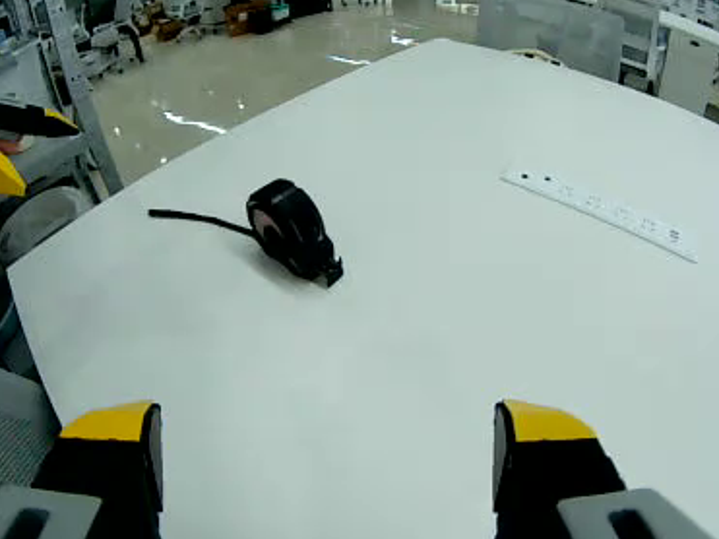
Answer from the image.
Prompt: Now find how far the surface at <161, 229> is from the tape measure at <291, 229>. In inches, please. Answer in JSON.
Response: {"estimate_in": 8.4}

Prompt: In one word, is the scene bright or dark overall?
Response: Bright

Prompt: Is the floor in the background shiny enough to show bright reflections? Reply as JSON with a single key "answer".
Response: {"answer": "yes"}

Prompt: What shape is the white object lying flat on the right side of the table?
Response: A long, thin strip

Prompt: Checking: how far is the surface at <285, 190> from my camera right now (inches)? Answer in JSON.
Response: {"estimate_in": 14.9}

